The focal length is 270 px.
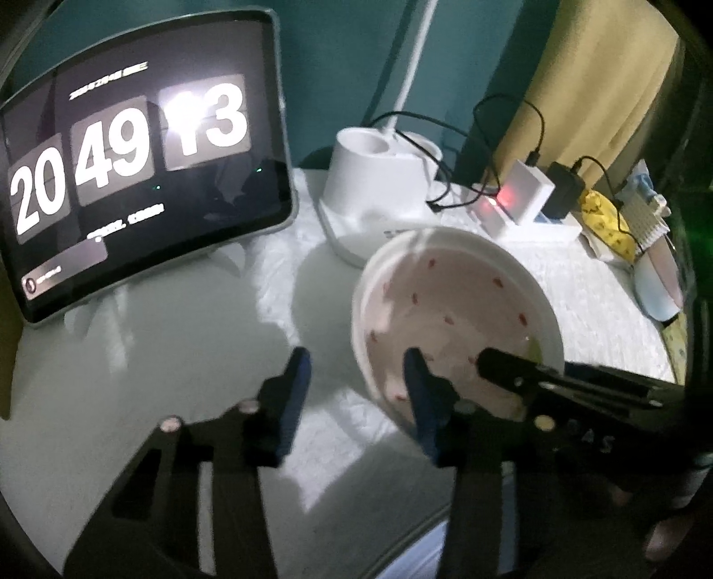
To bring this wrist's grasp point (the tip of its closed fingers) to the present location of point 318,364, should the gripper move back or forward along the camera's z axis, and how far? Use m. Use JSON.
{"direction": "forward", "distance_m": 0.021}

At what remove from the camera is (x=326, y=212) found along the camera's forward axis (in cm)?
21.6

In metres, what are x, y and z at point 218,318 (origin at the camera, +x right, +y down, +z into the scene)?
(-0.084, 0.019, 0.154)

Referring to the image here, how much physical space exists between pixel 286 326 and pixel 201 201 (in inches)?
3.91

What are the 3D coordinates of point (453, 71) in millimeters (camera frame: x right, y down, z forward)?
(93, -202, 184)

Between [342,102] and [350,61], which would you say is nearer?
[350,61]

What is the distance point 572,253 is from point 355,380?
13.29 inches

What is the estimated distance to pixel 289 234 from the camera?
0.205 m

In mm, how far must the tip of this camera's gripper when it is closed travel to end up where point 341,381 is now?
26

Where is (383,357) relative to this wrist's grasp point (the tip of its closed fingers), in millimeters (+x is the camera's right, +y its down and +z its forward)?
(16, 4, 19)

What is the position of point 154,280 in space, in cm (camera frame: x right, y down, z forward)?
(-14.1, -0.5, 15.7)

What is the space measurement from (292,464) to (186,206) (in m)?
0.165

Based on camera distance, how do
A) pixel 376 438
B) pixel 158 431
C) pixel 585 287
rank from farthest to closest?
pixel 585 287 > pixel 376 438 > pixel 158 431

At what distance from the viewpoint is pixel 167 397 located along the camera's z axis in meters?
0.118

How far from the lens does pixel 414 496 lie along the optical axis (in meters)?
0.114

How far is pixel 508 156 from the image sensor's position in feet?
0.846

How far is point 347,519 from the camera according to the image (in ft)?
0.335

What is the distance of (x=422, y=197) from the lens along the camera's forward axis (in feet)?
0.725

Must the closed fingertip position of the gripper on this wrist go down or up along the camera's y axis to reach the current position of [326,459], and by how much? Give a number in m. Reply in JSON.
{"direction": "down", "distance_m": 0.053}

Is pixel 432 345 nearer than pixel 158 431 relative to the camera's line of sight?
No

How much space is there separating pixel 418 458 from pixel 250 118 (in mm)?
232

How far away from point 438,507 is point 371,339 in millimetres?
107

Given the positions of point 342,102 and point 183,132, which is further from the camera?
point 342,102

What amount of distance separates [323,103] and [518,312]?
0.711 ft

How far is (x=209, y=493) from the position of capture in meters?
0.095

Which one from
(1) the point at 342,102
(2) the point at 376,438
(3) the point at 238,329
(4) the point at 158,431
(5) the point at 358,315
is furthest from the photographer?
(1) the point at 342,102

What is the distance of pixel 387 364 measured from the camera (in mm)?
150
